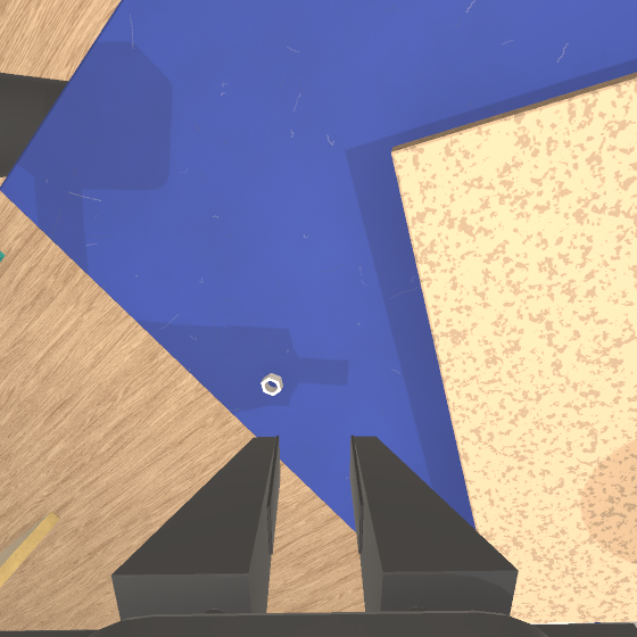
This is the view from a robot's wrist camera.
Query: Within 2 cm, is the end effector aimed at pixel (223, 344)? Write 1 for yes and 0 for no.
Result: 0
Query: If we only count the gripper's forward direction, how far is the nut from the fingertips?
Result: 9.1 cm
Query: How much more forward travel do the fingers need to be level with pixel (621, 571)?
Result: 2.9 cm
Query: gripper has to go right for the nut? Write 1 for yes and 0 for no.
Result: 0
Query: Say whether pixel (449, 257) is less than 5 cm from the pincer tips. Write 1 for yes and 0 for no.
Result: 0
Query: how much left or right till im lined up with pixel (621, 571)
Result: right: 13.4 cm
